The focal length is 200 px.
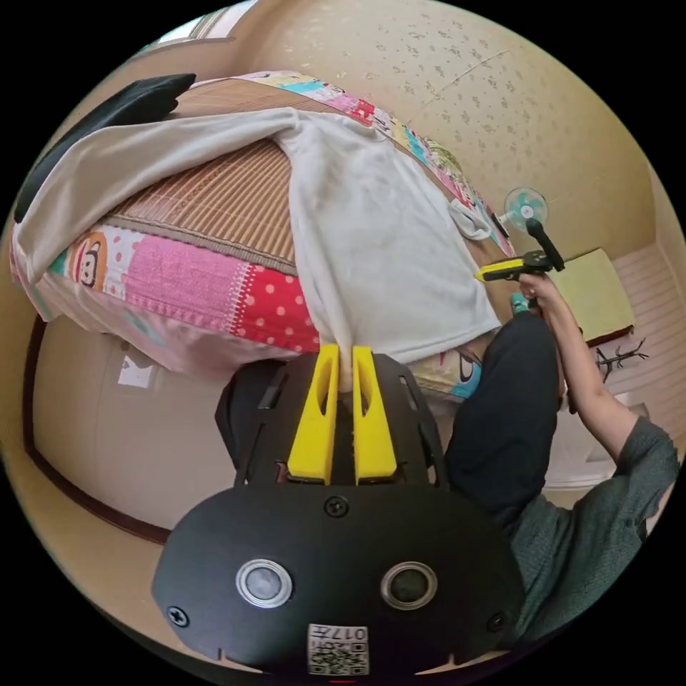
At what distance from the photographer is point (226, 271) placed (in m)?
0.168

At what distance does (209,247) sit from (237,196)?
89 millimetres

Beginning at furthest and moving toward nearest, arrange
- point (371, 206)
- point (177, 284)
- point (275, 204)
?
point (371, 206), point (275, 204), point (177, 284)

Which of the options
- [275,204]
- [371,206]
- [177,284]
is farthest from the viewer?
[371,206]

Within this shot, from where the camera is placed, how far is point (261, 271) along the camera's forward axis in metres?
0.183

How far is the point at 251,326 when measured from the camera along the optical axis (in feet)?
0.623

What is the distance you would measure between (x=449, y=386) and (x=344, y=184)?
0.400 meters

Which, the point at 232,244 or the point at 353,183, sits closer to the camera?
the point at 232,244

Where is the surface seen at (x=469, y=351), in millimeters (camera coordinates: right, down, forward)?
(253, 4, 371)

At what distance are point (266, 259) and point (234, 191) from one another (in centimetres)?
11.7

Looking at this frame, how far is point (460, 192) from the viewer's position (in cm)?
86.8

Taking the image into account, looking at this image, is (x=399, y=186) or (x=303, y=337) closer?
(x=303, y=337)

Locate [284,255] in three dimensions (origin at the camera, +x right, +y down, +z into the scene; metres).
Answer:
(-0.066, -0.101, 0.197)

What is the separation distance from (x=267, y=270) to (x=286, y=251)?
32 mm

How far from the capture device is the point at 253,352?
0.231 metres

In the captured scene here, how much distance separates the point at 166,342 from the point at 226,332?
105 millimetres

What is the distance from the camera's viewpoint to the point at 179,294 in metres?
0.151

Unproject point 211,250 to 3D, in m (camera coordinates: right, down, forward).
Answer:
(-0.134, -0.099, 0.160)

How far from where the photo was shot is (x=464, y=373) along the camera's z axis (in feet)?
1.171

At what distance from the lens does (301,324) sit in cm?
20.8

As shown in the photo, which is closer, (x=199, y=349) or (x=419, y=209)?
(x=199, y=349)

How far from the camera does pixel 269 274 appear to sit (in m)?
0.187

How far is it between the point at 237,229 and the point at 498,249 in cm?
134.2
